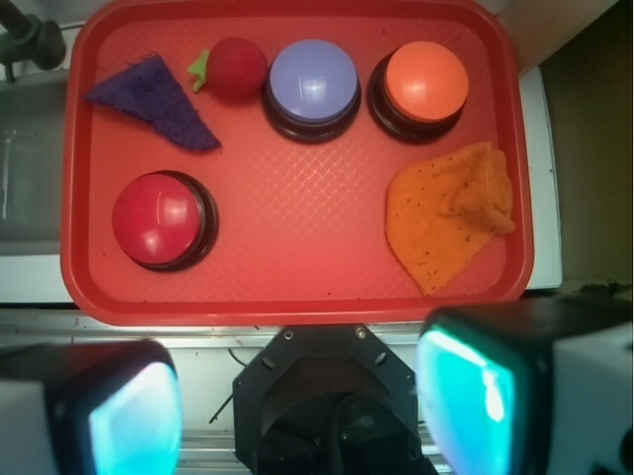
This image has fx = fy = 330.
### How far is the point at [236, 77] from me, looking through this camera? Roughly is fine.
26 cm

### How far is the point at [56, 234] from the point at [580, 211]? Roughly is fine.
48 cm

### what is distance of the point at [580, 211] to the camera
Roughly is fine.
28 cm

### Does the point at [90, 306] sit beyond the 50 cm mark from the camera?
no

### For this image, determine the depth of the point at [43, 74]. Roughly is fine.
29 cm

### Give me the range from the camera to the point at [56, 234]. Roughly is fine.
28 cm

